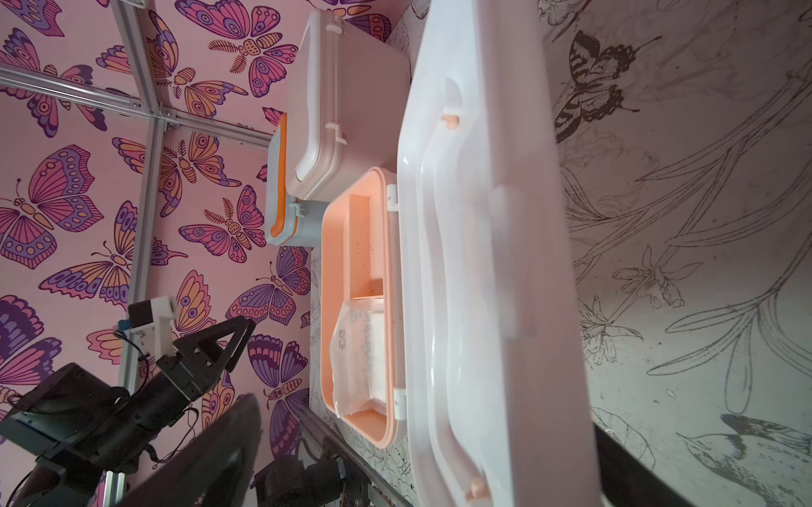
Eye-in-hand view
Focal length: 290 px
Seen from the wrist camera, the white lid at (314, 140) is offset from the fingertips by 10.4 cm left.
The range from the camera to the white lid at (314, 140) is 34.4 cm.
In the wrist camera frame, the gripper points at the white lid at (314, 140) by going up.
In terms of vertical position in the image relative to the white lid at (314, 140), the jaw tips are further down.
